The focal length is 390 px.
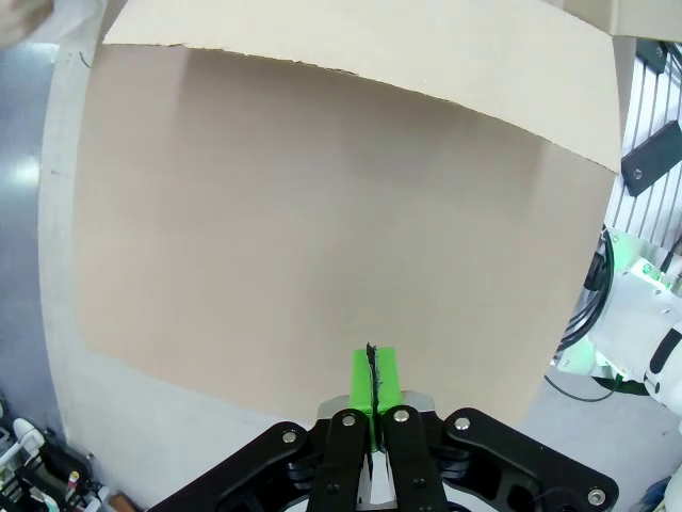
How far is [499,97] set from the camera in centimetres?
19.3

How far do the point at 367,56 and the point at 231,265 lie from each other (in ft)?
0.872

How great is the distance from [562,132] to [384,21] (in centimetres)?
12.4

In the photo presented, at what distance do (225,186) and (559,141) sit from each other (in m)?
0.303

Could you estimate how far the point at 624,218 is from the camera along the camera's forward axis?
1.555ft

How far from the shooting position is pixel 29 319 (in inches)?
62.18

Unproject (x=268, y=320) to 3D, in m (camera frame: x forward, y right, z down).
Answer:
(0.409, -0.076, 0.065)

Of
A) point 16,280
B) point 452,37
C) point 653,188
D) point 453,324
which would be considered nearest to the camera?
point 452,37

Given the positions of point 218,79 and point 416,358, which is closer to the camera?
point 218,79

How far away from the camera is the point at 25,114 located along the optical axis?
1.291 m

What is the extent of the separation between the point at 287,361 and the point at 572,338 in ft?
1.319

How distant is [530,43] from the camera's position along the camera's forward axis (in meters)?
0.198

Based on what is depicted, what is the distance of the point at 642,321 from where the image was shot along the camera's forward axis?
392 millimetres

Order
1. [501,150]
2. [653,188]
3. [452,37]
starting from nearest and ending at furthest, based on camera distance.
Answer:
[452,37], [501,150], [653,188]

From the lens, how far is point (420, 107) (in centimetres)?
33.5

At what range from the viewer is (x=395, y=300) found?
15.28 inches

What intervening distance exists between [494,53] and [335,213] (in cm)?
21.6

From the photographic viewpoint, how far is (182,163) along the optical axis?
0.371 metres

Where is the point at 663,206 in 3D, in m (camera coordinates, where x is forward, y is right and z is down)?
(0.459, 0.524, -0.086)

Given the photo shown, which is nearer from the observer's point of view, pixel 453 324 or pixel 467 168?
pixel 467 168

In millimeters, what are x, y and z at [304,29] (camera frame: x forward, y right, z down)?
(198, -20, -135)

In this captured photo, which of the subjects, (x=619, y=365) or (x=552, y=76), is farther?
(x=619, y=365)

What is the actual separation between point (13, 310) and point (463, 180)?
7.612 ft
